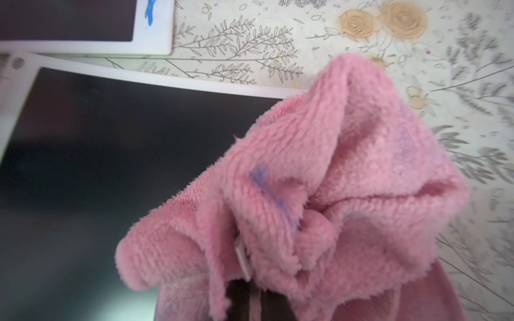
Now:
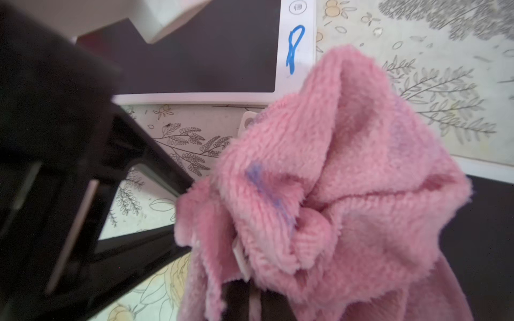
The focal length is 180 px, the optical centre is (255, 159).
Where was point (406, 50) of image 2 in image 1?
[249, 11]
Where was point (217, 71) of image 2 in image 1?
[68, 18]
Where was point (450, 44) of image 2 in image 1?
[279, 8]
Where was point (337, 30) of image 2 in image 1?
out of view
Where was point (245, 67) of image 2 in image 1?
[101, 16]
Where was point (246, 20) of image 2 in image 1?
out of view
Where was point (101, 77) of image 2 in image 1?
moved
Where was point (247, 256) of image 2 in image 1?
moved
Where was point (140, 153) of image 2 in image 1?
moved
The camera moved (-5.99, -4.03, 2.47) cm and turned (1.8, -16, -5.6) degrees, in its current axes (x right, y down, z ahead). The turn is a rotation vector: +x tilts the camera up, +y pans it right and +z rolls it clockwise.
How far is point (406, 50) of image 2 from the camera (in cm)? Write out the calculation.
Same point in image 1: (249, 11)
Lens distortion: small, but non-square pixels can throw off triangulation
Estimated depth ≈ 13.1 cm
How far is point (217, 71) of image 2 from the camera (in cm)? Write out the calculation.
Same point in image 1: (68, 18)
Lens distortion: small, but non-square pixels can throw off triangulation
Estimated depth ≈ 15.4 cm
